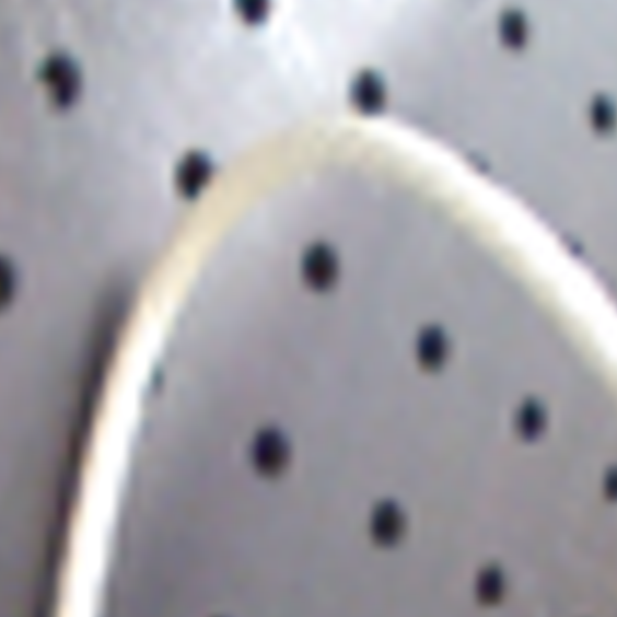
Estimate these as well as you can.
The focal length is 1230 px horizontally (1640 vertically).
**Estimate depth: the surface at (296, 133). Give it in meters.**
0.163 meters

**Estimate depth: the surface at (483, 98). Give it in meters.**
0.222 meters

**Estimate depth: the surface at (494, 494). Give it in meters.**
0.220 meters

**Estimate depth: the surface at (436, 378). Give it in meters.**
0.214 meters

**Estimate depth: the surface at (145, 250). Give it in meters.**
0.187 meters

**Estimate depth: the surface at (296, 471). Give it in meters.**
0.199 meters

